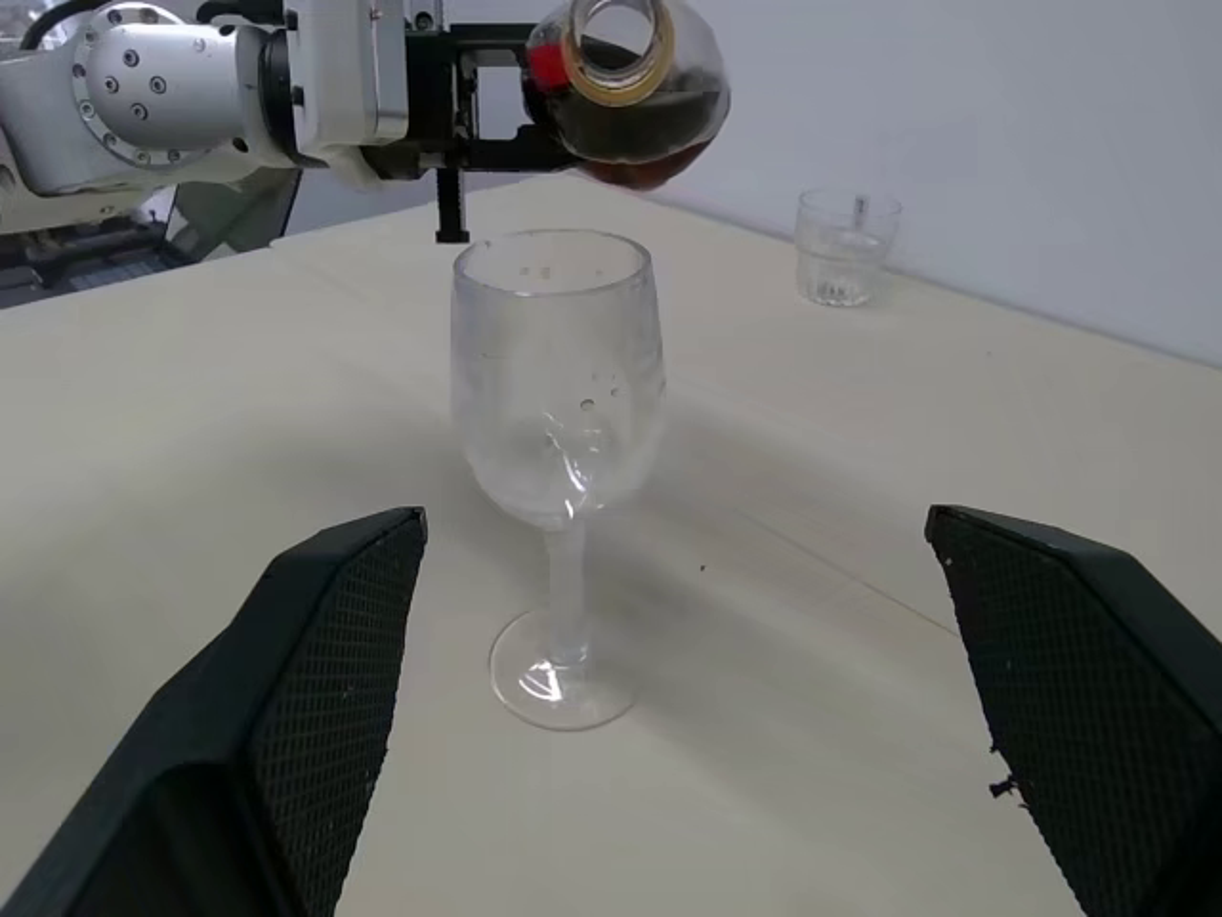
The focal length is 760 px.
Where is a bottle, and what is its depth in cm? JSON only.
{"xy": [638, 106], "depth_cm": 23.7}
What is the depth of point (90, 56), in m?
0.263
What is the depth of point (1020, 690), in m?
0.082
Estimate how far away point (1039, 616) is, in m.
0.079
